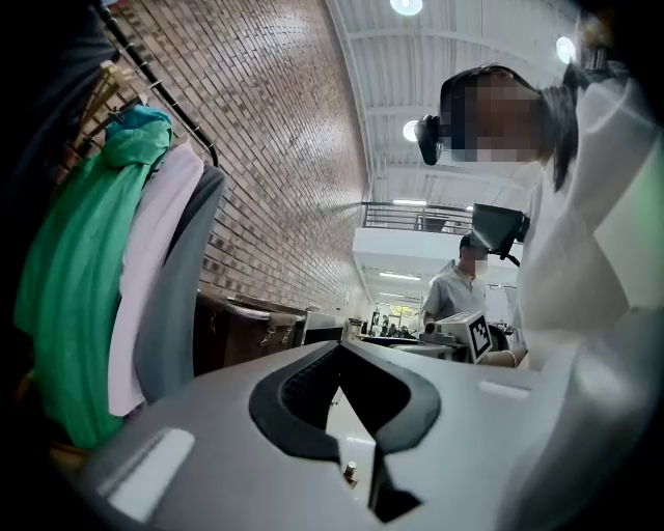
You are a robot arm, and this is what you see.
> The surface at (257, 214) vs the surface at (396, 234): is the first one farther from the camera?
no
> Check which of the surface at (392, 134) and the surface at (269, 131) is farther from the camera. Answer in a sentence.
That's the surface at (392, 134).
> What depth does the camera see the surface at (277, 147) at? (in m) Answer in a sentence.
The depth is 0.94 metres.
> Depth estimate for the surface at (307, 210), please. (in m) Answer in a sentence.
It's roughly 1.45 metres from the lens.
> Roughly how far is the surface at (277, 147) from the surface at (445, 194) in the actual scene? (in m) Tell me briefly.
Estimated: 5.05 metres.
> What is the distance between the camera and the surface at (445, 194)? (in m) Tell me briefly.
Close to 3.99 metres.
